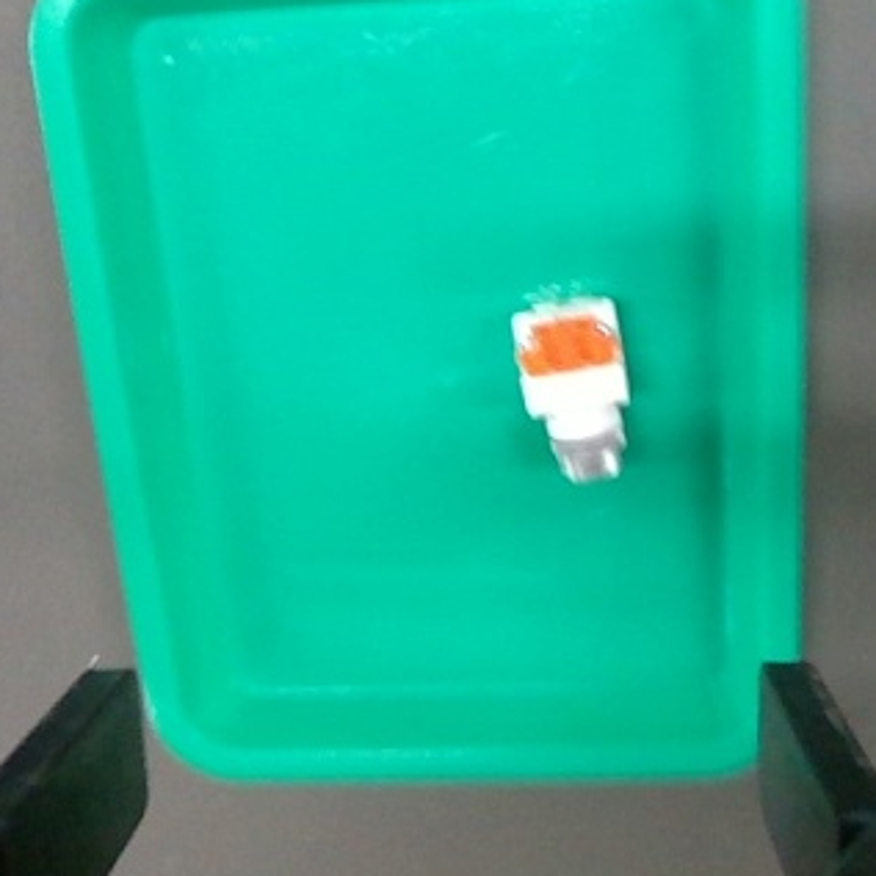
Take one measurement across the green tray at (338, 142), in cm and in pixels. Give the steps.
Physical size ~ 26.2 cm
Edges: (90, 379), (801, 332)
Apparent size = sqrt((801 - 90)**2 + (379 - 332)**2) = 713 px
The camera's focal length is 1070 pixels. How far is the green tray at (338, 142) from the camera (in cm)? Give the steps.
Depth = focal length * physical size / apparent size = 1070 * 26.2 / 713 = 39.3 cm
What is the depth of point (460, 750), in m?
0.441
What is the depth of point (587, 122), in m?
0.390
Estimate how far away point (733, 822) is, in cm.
46.9
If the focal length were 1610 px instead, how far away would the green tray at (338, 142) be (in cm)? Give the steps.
Depth = focal length * physical size / apparent size = 1610 * 26.2 / 713 = 59.2 cm
